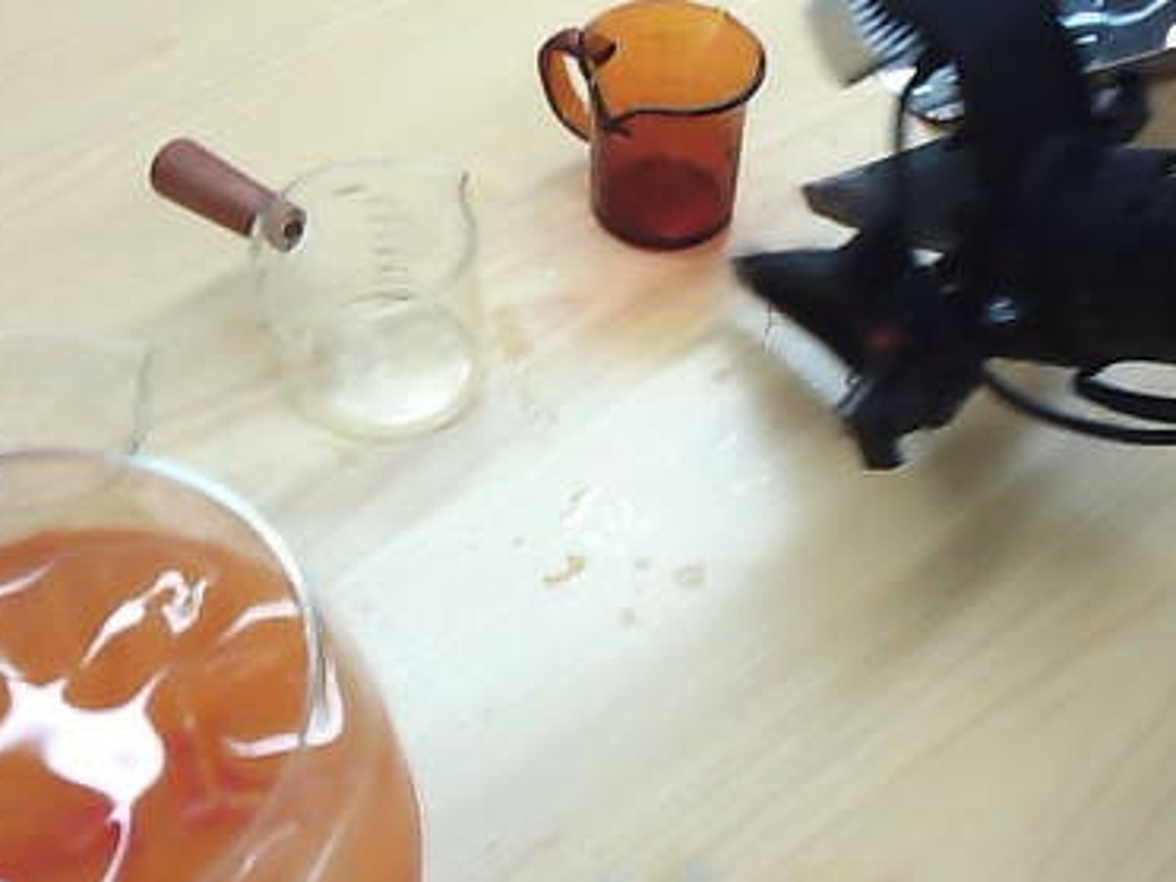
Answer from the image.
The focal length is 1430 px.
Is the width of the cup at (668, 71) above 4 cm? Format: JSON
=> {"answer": true}
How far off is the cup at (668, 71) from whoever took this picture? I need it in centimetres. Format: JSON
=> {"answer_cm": 45.0}
